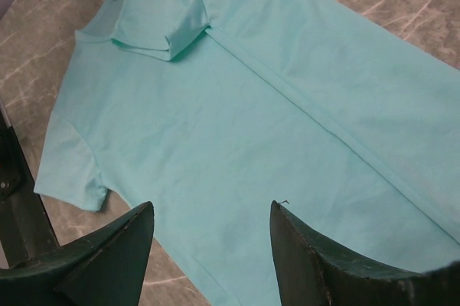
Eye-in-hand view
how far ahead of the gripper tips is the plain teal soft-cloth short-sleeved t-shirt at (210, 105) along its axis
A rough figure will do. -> 22 centimeters forward.
